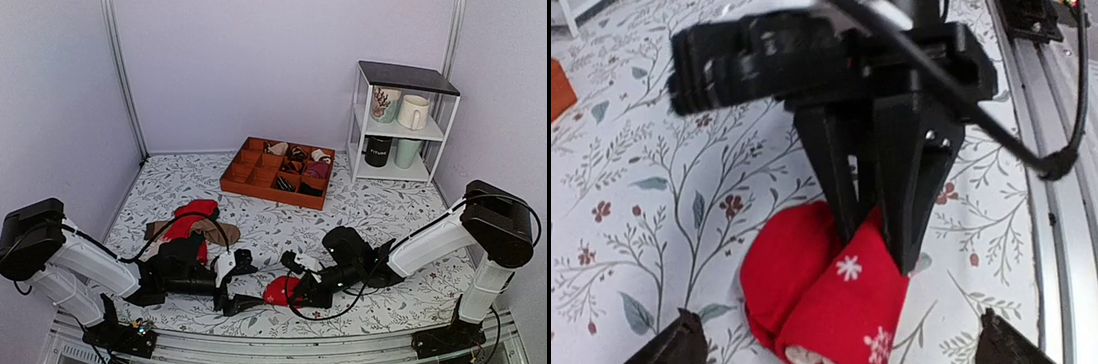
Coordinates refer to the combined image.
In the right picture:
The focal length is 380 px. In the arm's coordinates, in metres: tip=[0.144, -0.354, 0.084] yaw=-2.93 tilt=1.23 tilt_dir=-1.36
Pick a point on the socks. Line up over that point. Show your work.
Socks: pixel (825, 302)
Where the gripper would land: (840, 363)
Gap right in the picture: about -0.006 m
Gap up in the picture: about 0.025 m
Picture right, in the arm's axes = (cos(yaw), sin(yaw)) = (cos(-2.93), sin(-2.93)) = (-0.978, -0.210)
Picture up, in the arm's axes = (-sin(yaw), cos(yaw)) = (0.210, -0.978)
Move = gap right * picture right + gap up * picture up = -0.006 * (-0.978, -0.210) + 0.025 * (0.210, -0.978) = (0.011, -0.023) m
Goal = tip + move = (0.144, -0.354) + (0.011, -0.023) = (0.155, -0.377) m
Distance to move = sqrt(0.011^2 + (-0.023)^2) = 0.025 m
Already lined up (within 0.02 m)? 0.025 >= 0.02, so no
